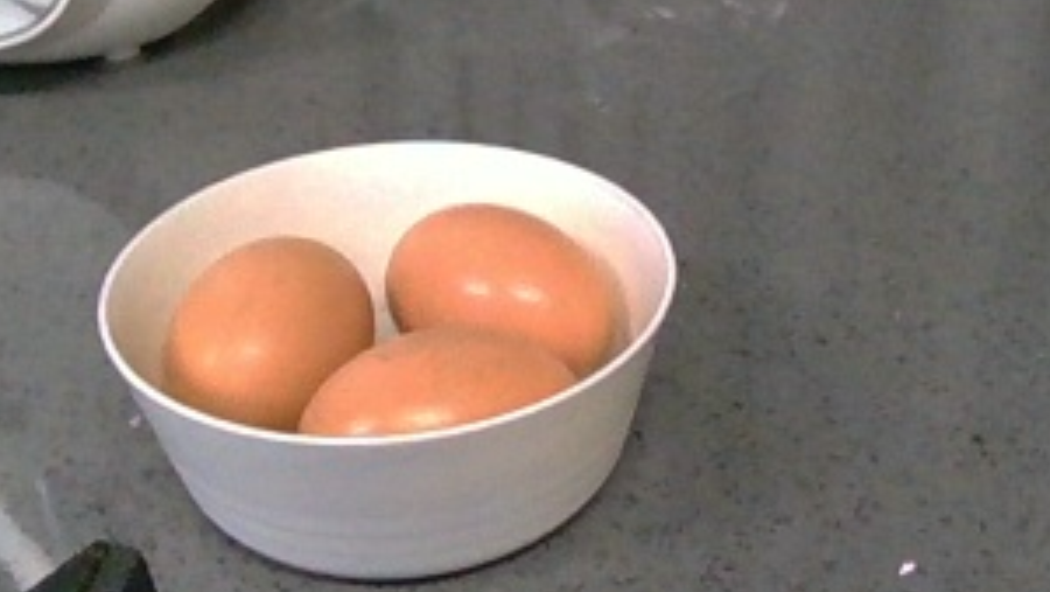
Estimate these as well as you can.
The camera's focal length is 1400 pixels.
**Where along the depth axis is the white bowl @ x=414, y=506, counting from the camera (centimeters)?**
roughly 25.3 cm

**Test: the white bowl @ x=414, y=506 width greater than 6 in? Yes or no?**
no

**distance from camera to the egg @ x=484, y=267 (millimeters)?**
roughly 300 mm

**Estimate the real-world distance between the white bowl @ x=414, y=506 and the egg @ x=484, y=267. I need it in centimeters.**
roughly 6.4 cm

